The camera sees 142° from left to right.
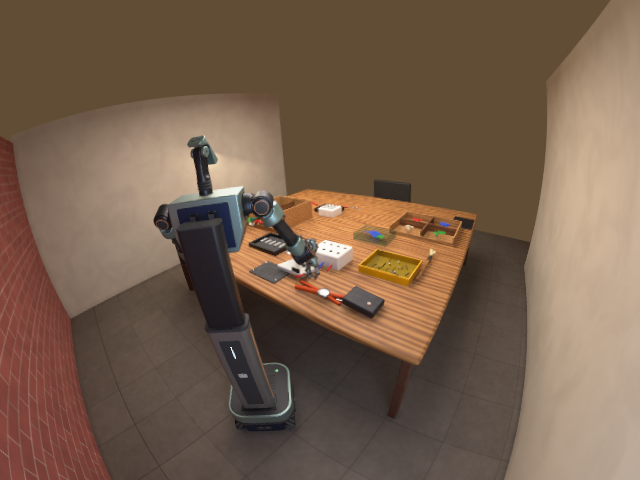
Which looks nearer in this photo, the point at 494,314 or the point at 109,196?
the point at 494,314

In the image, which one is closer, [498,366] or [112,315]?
[498,366]

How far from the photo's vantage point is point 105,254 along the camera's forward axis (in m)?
2.721

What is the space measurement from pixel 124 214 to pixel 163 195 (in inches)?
26.51

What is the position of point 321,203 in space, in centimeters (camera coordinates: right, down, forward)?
(2.1, -52.3, 366.5)

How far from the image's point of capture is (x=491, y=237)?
389.8cm

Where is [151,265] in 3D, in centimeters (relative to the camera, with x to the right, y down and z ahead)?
(-258.0, 39.0, 335.3)

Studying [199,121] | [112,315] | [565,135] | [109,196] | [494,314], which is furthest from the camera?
[199,121]

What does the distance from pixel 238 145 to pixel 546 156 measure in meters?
4.744

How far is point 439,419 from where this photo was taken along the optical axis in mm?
1347

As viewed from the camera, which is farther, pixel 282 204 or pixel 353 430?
pixel 282 204

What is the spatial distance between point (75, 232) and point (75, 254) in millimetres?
299

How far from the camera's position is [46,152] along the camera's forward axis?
5.717 feet

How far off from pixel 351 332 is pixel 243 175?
3851 mm

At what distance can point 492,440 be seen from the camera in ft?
3.519

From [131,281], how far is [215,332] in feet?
10.277

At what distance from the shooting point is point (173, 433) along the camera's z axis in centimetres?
128.0

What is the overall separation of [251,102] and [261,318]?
147.75 inches

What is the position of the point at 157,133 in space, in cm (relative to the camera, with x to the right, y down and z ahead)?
(-234.9, -153.9, 299.1)

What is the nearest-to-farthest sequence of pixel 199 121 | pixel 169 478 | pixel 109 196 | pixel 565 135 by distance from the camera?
pixel 169 478 < pixel 565 135 < pixel 109 196 < pixel 199 121

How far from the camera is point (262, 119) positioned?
14.586 feet

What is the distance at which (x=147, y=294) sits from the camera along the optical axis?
2.946 meters

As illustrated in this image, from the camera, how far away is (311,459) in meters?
1.198
